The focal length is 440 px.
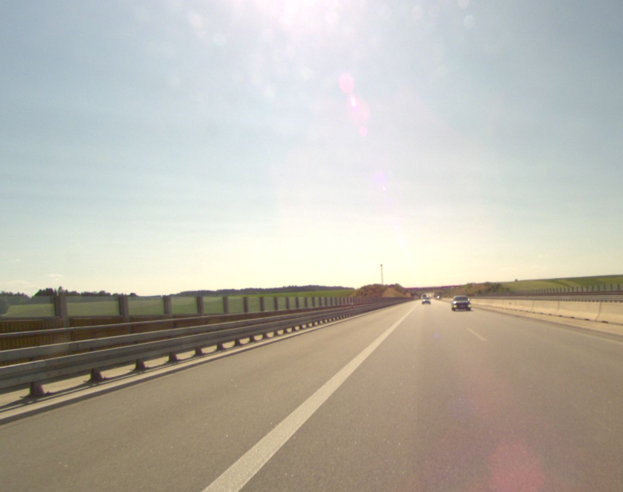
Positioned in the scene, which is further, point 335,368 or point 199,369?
point 199,369

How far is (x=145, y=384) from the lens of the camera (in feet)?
32.6

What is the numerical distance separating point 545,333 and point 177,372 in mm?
12930

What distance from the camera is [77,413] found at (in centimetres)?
793

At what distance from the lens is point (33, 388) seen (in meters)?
8.16

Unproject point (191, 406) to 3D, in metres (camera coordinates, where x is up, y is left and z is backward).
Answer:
(-2.66, 1.88, -7.76)

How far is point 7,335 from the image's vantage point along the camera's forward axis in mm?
9738

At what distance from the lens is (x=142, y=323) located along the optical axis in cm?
1346

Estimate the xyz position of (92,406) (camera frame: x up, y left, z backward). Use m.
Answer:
(-2.77, 3.55, -8.42)

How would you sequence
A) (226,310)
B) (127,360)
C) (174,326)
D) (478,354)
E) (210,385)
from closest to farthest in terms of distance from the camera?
(210,385)
(127,360)
(478,354)
(174,326)
(226,310)

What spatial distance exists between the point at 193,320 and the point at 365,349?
5859mm

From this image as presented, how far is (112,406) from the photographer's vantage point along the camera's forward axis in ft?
27.2

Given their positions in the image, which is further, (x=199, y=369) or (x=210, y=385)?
(x=199, y=369)

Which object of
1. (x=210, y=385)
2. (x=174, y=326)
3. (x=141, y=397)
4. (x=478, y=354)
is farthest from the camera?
(x=174, y=326)

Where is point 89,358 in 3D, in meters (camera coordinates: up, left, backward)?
(-2.28, 4.17, -9.92)

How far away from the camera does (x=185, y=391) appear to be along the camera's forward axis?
903 cm

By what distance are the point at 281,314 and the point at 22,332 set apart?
15147 mm

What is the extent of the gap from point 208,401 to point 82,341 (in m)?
4.72

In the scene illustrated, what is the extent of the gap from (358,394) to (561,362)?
16.5 feet

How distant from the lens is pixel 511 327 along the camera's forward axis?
18861 millimetres

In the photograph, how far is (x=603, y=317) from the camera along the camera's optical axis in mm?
16069

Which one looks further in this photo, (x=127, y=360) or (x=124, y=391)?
(x=127, y=360)

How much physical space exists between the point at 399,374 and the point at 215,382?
3.83 meters
